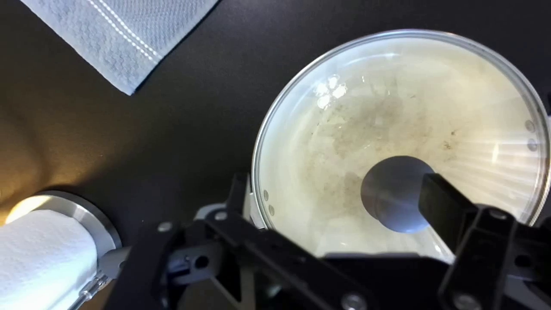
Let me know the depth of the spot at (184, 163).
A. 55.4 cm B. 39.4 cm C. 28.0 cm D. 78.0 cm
B
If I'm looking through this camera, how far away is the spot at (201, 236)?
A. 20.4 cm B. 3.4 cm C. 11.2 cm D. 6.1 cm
C
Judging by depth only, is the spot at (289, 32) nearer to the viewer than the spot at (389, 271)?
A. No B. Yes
A
